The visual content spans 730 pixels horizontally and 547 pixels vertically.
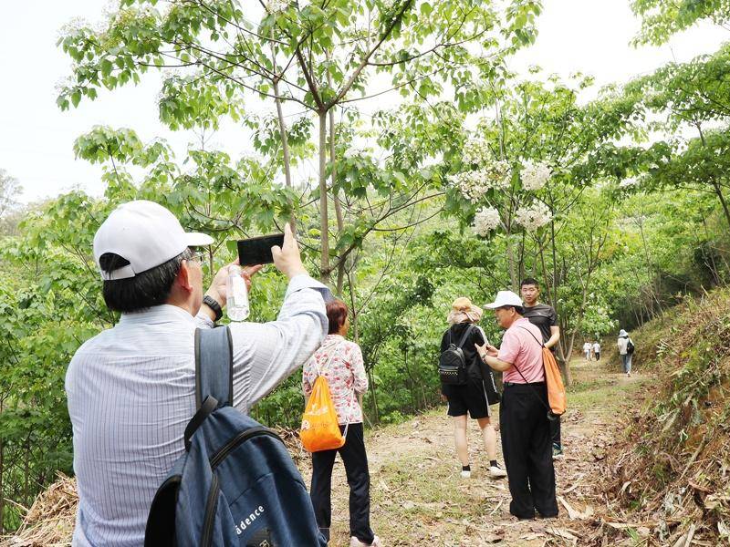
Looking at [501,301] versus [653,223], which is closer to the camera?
[501,301]

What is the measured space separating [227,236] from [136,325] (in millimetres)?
5834

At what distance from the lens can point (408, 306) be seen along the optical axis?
16.4m

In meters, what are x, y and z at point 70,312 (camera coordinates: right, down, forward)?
(-5.27, 0.69, 10.10)

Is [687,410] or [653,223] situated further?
[653,223]

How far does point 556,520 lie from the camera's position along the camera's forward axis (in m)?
5.17

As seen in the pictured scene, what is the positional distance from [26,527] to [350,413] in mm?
3911

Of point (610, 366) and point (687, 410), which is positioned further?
point (610, 366)

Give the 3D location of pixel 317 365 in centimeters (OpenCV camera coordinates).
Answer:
(-41, 78, 473)

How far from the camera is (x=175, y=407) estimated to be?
54.4 inches

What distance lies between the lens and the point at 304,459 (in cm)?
835

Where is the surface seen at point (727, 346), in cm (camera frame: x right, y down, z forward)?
(361, 73, 543)

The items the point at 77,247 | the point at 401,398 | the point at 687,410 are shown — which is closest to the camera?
the point at 687,410

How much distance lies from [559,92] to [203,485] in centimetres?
1251

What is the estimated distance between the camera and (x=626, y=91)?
12153mm

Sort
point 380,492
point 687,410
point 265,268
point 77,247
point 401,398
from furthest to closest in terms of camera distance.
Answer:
point 401,398 → point 265,268 → point 77,247 → point 380,492 → point 687,410

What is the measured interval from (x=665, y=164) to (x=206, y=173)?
10261mm

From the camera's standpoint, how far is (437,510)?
18.8 feet

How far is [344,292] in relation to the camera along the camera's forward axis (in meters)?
17.3

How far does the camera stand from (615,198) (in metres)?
13.5

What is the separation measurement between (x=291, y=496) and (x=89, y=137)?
6166 millimetres

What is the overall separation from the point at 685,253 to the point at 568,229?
54.2 feet

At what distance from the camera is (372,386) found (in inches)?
741
